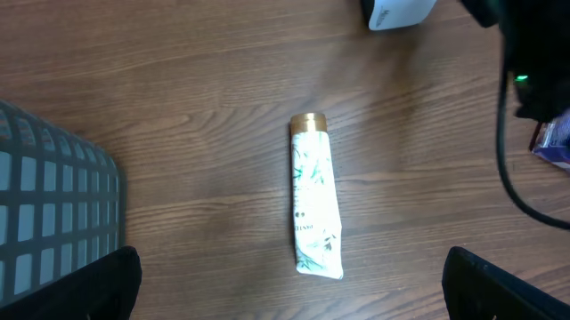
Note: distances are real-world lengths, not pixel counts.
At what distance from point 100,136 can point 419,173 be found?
17.88 inches

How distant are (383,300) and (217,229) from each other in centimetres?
24.1

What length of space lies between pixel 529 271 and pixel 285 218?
13.54 inches

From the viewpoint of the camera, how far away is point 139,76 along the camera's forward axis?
0.416 m

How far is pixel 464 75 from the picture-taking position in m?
0.429

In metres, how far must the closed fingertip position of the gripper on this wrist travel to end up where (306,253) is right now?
0.266

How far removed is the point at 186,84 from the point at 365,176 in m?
0.287

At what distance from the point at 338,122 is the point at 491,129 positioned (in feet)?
0.737

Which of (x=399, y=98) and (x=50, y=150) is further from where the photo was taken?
(x=399, y=98)

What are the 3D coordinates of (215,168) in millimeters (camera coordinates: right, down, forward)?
(-98, 10, 402)

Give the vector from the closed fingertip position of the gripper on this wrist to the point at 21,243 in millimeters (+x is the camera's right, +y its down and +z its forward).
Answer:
(-185, 24, 107)

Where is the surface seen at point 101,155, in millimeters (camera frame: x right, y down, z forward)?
(-213, -7, 331)

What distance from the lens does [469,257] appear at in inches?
3.14

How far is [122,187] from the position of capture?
385 mm

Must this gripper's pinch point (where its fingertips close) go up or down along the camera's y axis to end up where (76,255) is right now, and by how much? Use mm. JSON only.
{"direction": "down", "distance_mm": 55}

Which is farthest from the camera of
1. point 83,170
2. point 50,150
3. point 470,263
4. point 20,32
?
point 20,32

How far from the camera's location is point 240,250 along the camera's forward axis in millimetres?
388

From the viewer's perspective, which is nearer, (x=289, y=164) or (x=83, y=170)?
(x=83, y=170)

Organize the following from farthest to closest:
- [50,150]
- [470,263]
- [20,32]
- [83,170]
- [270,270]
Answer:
[20,32] > [270,270] > [83,170] > [50,150] > [470,263]

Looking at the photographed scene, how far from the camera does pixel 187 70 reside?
1.375 feet

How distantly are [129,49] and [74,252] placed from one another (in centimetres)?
29.6

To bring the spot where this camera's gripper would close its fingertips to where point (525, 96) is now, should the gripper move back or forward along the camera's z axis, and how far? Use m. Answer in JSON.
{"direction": "forward", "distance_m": 0.114}

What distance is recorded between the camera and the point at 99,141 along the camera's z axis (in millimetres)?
403

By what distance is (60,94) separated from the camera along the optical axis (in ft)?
1.347

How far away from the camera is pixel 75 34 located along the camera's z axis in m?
0.422

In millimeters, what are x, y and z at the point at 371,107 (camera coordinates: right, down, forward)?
(124, -78, 419)
